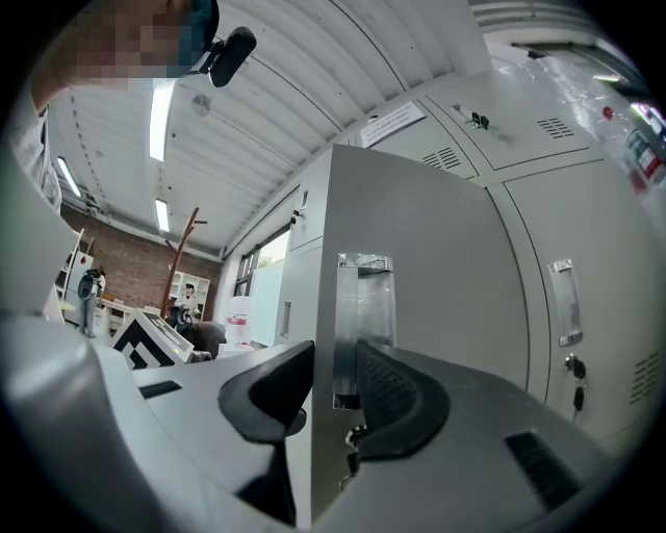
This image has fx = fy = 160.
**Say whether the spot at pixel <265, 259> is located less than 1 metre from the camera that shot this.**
no

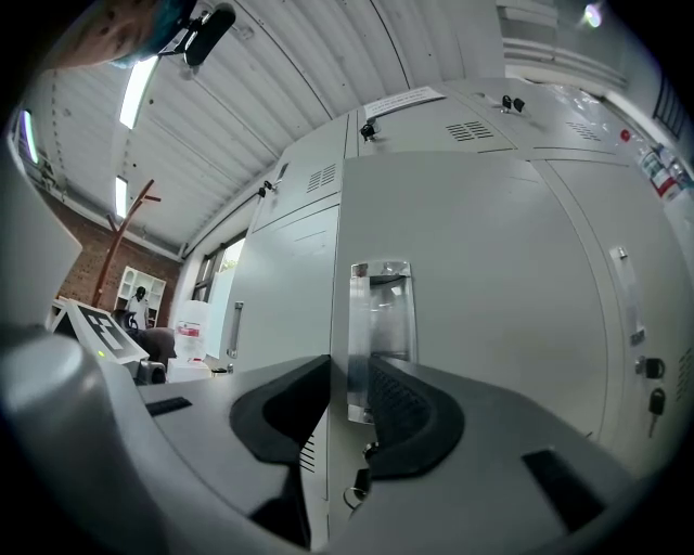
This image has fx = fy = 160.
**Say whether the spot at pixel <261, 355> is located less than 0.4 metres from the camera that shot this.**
yes

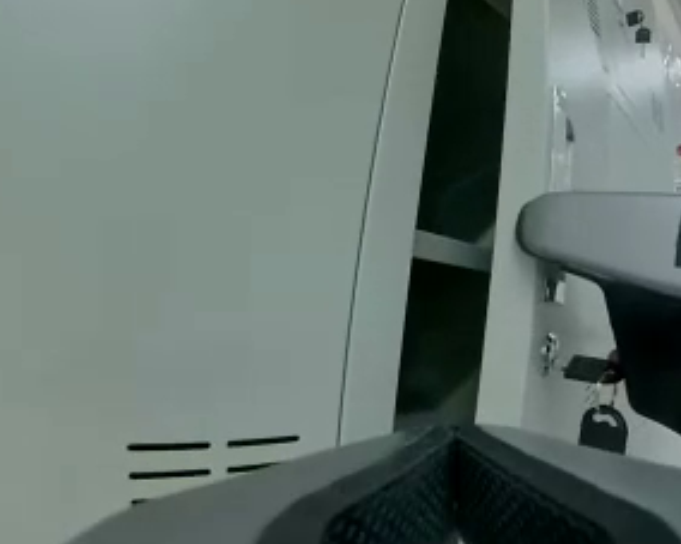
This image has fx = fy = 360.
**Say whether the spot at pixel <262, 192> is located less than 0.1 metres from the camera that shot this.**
no

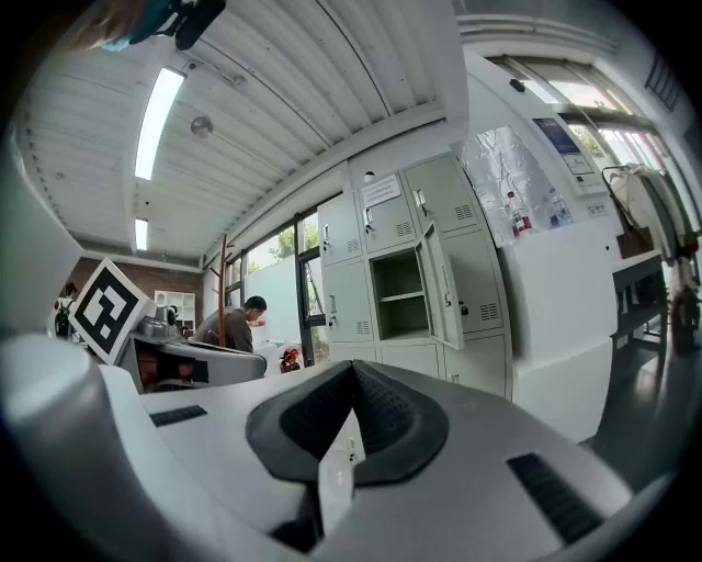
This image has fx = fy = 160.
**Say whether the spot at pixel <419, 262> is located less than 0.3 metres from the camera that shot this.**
no

